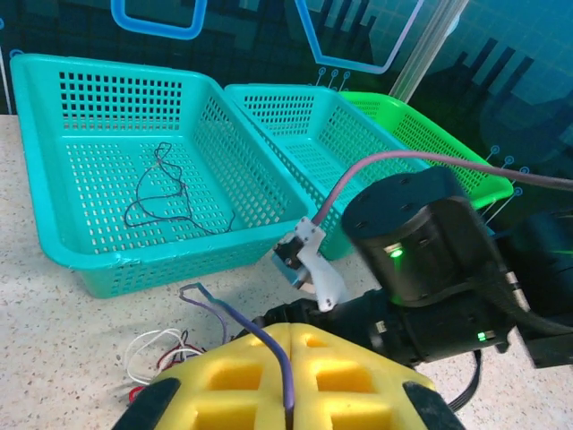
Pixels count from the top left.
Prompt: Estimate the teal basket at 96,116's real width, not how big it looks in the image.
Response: Approx. 10.3 inches

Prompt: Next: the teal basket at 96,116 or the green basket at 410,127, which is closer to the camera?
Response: The teal basket

